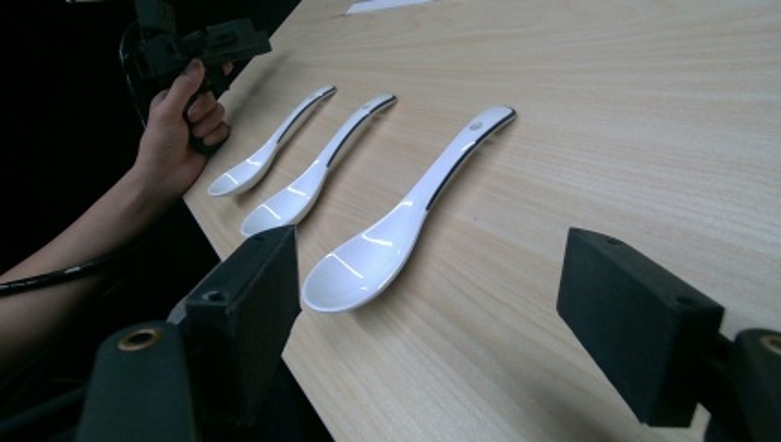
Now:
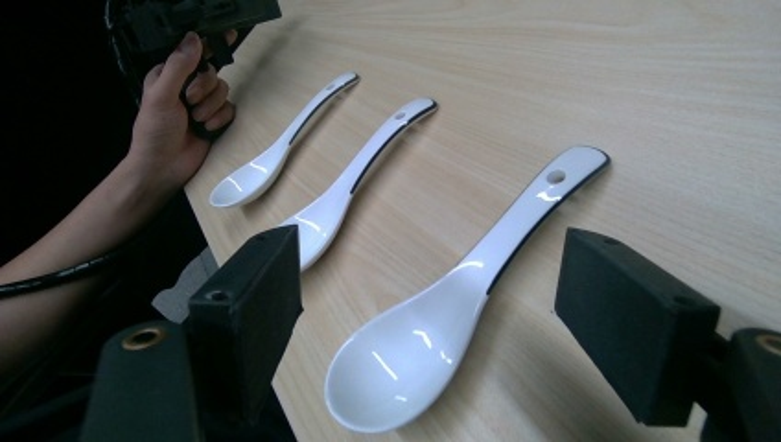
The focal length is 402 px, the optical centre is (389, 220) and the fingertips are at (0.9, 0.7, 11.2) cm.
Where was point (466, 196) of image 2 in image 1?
[415, 156]
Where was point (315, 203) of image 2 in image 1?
[298, 180]
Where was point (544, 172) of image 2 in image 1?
[468, 125]
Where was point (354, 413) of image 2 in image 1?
[327, 301]
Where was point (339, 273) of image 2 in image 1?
[317, 229]
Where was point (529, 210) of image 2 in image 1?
[455, 152]
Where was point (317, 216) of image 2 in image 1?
[299, 187]
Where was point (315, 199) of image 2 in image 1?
[297, 178]
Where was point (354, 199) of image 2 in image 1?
[330, 174]
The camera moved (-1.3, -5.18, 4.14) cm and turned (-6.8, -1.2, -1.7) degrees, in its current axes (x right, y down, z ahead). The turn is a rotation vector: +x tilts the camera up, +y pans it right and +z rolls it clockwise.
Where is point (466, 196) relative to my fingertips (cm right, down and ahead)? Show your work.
Match in image 1: (415, 156)
Lens distortion: small
Without the rotation = (415, 156) rotated by (6.8, 1.2, 1.7) degrees = (427, 107)
Shift in y = 107 - 196 = -89 px
Pixels from centre = 107 - 220 = -113 px
Depth = (focal length × move down - pixels from centre × move ahead) / shift = (402 × (-5.18) - (-113) × 4.14) / (-89) = (-2082.36 - (-467.82)) / (-89) = -1614.54 / (-89) = 18.1 cm
Right of the camera = (x - centre x) × depth / focal length = (466 - 389) × 18.1 / 402 = 3.5 cm
Down from the camera = (y - centre y) × depth / focal length = (196 - 220) × 18.1 / 402 = -1.1 cm
Offset = (right, down, depth) - fingertips = (3.5, -1.1, 18.1) - (0.9, 0.7, 11.2) = (2.6, -1.8, 6.9) cm
Between the fingers? no
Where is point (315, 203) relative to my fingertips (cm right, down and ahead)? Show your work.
Match in image 1: (298, 180)
Lens distortion: small
Without the rotation = (298, 180) rotated by (6.8, 1.2, 1.7) degrees = (307, 129)
Shift in y = 129 - 203 = -74 px
Pixels from centre = 129 - 220 = -91 px
Depth = (focal length × move down - pixels from centre × move ahead) / shift = (402 × (-5.18) - (-91) × 4.14) / (-74) = (-2082.36 - (-376.74)) / (-74) = -1705.62 / (-74) = 23.0 cm
Right of the camera = (x - centre x) × depth / focal length = (315 - 389) × 23.0 / 402 = -4.2 cm
Down from the camera = (y - centre y) × depth / focal length = (203 - 220) × 23.0 / 402 = -1.0 cm
Offset = (right, down, depth) - fingertips = (-4.2, -1.0, 23.0) - (0.9, 0.7, 11.2) = (-5.1, -1.7, 11.8) cm
Between the fingers? no
